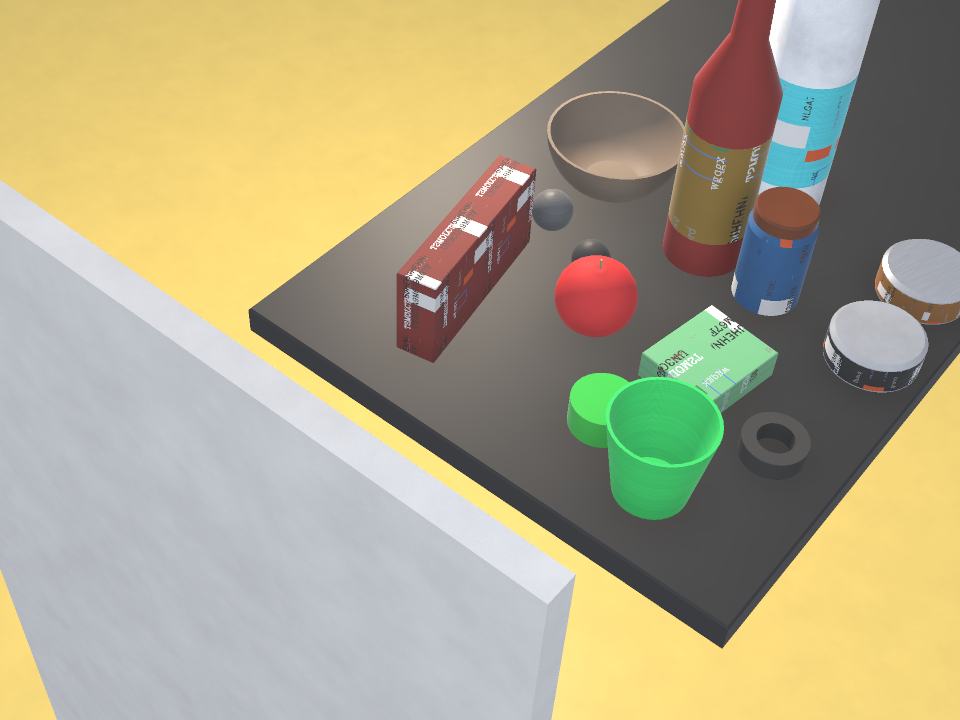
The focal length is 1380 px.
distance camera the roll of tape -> 111 cm
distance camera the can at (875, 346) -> 118 cm
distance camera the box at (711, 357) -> 117 cm
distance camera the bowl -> 139 cm
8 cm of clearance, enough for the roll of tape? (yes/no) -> Yes
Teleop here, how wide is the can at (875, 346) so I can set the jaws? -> 8 cm
